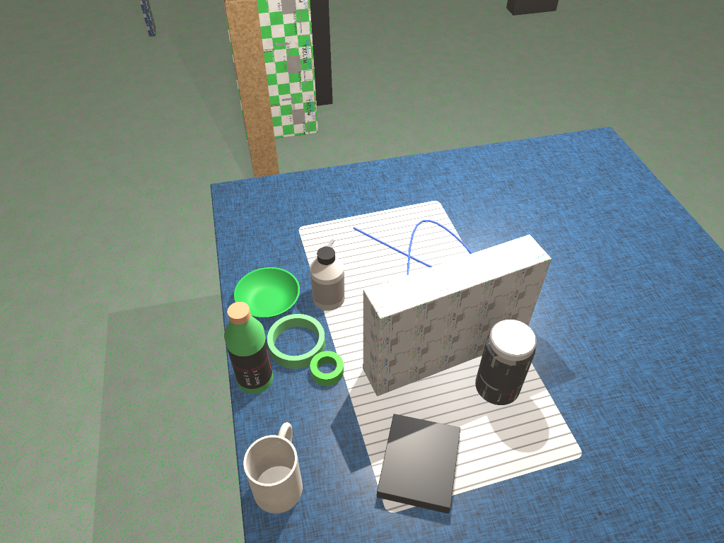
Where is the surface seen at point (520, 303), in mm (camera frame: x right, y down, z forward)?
(242, 49, 892)

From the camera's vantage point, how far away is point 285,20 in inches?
96.27

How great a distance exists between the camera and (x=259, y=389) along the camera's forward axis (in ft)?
2.979

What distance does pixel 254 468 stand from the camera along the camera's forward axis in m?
0.793

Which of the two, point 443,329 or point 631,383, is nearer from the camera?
point 443,329

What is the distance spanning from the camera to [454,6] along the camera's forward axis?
385.9 cm

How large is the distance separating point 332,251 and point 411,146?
1959mm

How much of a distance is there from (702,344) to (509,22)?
10.592 ft

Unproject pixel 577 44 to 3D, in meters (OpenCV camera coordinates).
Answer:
(1.289, -1.361, 3.508)

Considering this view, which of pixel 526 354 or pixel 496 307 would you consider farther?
pixel 496 307

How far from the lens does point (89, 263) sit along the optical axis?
229.6 cm

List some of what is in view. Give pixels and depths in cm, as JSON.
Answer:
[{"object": "bottle", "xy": [327, 280], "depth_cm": 96.6}, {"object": "bowl", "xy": [268, 291], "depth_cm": 105.0}]

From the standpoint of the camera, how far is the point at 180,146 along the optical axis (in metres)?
2.812

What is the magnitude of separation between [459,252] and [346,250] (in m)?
0.217

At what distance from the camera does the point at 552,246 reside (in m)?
1.133

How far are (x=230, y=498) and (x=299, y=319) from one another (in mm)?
937

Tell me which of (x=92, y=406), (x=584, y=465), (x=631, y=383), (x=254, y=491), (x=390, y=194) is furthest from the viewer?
(x=92, y=406)

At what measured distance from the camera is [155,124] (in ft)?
9.642
